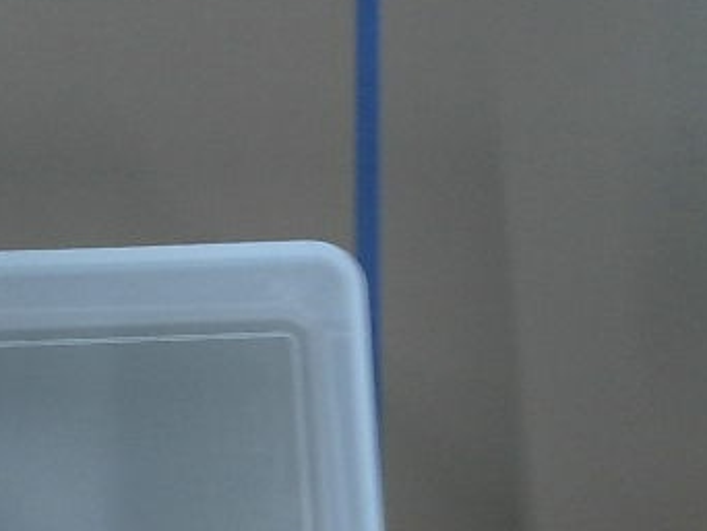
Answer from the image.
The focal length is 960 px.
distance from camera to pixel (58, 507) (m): 0.36
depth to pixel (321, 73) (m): 0.41
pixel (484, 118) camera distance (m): 0.41
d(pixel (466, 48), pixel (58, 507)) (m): 0.25
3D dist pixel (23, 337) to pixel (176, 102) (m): 0.11
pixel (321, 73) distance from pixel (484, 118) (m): 0.07
